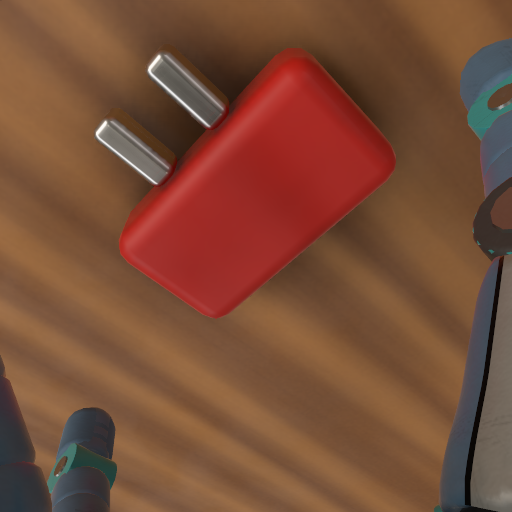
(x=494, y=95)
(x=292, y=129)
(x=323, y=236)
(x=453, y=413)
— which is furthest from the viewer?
(x=453, y=413)

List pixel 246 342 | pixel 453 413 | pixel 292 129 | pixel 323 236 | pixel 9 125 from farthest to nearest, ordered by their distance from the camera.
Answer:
1. pixel 453 413
2. pixel 246 342
3. pixel 323 236
4. pixel 9 125
5. pixel 292 129

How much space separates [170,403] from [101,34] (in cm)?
17.2

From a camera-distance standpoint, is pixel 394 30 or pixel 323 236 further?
pixel 323 236

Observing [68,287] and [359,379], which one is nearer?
[68,287]

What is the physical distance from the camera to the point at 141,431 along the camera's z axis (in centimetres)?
25.3

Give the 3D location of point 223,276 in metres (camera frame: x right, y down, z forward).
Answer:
(-0.011, 0.007, 0.164)

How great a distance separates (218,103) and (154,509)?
10.13 inches

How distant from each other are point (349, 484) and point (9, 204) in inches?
9.47

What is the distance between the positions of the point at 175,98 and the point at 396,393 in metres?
0.183

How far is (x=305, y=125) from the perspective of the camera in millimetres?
136

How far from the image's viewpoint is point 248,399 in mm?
242

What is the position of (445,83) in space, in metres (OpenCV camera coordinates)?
(0.064, -0.058, 0.161)

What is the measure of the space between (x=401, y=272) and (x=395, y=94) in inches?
2.96

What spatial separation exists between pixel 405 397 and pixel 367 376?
27mm

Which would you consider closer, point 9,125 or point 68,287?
point 9,125

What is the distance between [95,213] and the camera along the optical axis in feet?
0.599

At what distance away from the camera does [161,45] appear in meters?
0.151

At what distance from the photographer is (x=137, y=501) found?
0.944 feet

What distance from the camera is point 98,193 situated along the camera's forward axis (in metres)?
0.178

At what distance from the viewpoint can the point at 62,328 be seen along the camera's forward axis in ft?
0.698

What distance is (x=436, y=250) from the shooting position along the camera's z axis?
0.646ft

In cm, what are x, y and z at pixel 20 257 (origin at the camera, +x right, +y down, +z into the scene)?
(-9.5, 0.1, 19.2)
